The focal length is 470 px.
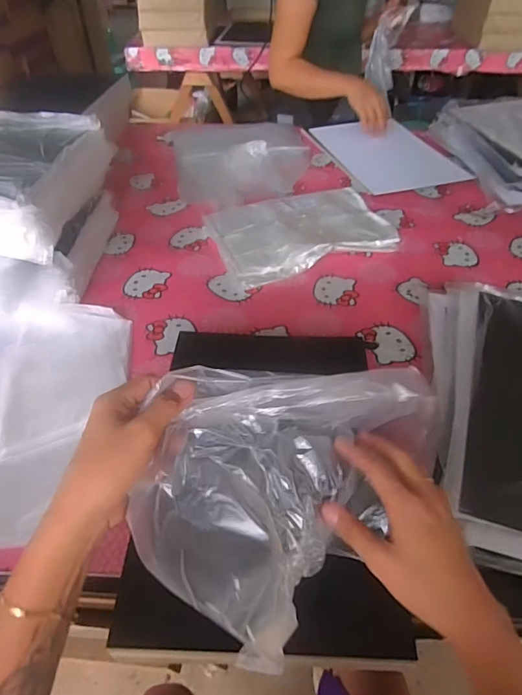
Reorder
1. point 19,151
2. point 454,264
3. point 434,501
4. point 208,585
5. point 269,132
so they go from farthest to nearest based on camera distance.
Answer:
1. point 269,132
2. point 454,264
3. point 19,151
4. point 434,501
5. point 208,585

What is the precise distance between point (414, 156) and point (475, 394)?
2.728ft

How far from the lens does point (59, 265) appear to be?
720 mm

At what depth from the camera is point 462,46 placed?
2166 mm

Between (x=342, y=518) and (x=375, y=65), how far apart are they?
1.453 metres

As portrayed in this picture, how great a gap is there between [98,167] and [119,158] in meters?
0.395

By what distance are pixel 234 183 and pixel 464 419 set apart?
74.9 cm

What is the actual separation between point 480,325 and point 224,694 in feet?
3.445

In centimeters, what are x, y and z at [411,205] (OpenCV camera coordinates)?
(32.7, -30.9, 102.1)

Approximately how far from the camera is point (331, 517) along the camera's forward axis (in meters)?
0.382

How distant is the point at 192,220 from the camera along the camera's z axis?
0.972m

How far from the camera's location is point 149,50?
2097 millimetres

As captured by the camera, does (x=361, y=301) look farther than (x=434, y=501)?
Yes

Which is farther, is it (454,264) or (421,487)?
(454,264)

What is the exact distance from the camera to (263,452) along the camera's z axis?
0.375m

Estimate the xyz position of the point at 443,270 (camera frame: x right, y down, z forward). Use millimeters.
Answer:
(324, -137, 836)

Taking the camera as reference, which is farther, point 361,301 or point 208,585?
point 361,301

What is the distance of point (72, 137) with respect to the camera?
0.759 metres

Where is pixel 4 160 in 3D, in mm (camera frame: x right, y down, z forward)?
(-380, -278, 698)

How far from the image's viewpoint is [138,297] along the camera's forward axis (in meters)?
0.788

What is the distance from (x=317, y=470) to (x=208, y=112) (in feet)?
8.469

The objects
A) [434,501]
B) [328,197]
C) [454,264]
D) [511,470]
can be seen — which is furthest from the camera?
[328,197]

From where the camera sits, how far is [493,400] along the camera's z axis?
56.9cm
